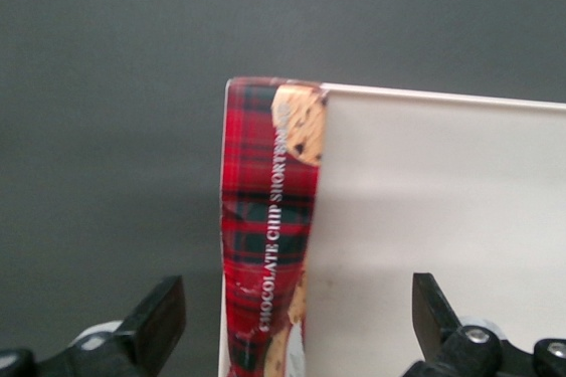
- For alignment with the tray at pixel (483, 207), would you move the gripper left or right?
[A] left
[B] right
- B
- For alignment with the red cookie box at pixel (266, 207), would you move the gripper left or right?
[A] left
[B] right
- A
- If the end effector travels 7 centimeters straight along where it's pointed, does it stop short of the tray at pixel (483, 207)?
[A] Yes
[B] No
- A
